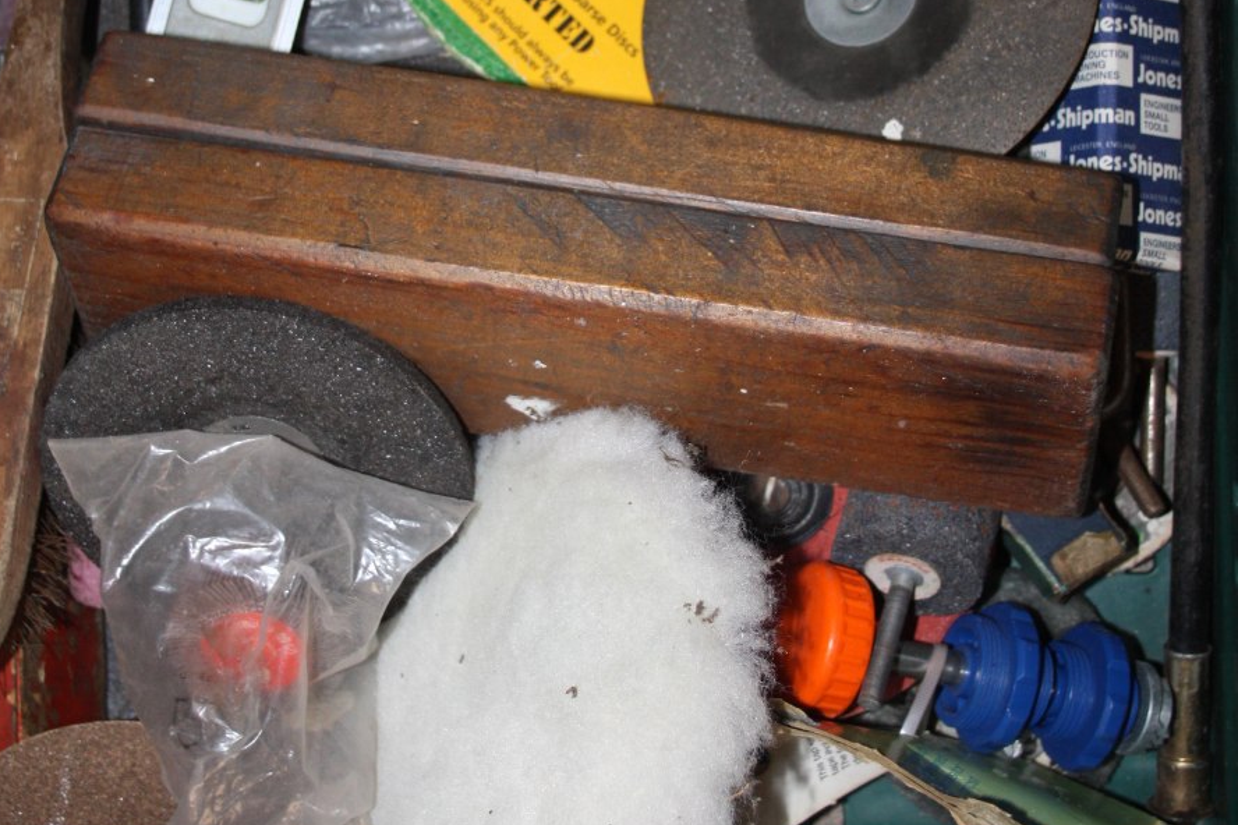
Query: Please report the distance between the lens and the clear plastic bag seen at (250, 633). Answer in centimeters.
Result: 51.1 centimeters
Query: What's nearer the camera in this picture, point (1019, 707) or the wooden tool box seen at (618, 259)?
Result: the wooden tool box seen at (618, 259)
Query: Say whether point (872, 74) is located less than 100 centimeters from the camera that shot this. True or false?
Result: true
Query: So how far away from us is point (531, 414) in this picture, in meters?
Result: 0.552 meters
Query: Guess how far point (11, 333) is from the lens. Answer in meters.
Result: 0.558 meters
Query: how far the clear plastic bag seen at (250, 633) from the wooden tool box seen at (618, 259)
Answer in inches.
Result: 5.0 inches
